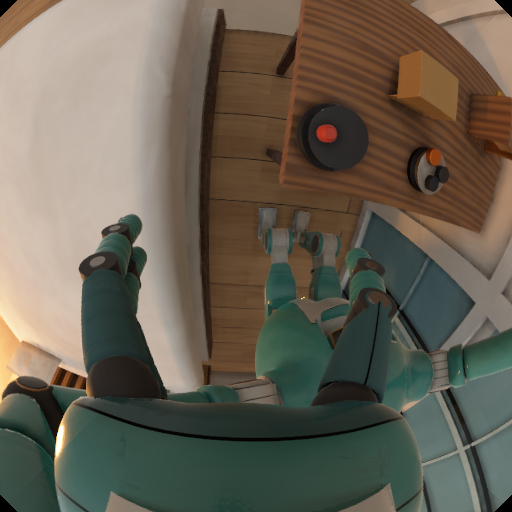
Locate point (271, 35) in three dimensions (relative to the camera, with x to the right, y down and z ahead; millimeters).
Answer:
(80, -1137, 656)

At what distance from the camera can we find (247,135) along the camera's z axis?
966 mm

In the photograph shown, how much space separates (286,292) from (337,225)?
74.3 centimetres

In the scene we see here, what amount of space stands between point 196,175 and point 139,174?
1.367ft

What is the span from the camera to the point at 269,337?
1.617ft

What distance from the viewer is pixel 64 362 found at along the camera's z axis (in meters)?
0.971

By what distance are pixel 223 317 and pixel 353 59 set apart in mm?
1703

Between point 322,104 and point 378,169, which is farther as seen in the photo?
point 378,169

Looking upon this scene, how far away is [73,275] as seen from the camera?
568 mm

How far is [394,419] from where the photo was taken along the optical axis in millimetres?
29

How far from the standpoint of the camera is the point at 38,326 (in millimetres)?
753

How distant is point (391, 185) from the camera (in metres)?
0.342

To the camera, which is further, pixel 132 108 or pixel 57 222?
pixel 57 222

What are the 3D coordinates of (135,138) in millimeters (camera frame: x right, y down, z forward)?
(-281, -274, 382)

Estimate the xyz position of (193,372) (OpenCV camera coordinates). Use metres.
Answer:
(-0.338, 0.631, 0.988)

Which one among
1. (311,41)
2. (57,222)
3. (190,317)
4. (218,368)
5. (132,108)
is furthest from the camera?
(218,368)

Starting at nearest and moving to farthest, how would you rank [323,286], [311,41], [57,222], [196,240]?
[311,41]
[57,222]
[323,286]
[196,240]

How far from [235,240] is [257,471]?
1.280m

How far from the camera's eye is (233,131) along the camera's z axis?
0.951 meters

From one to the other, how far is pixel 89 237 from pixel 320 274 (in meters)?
0.813

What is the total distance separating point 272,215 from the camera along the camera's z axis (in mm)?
1178

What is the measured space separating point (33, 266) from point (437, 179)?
133.6cm

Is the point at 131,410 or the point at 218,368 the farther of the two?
the point at 218,368
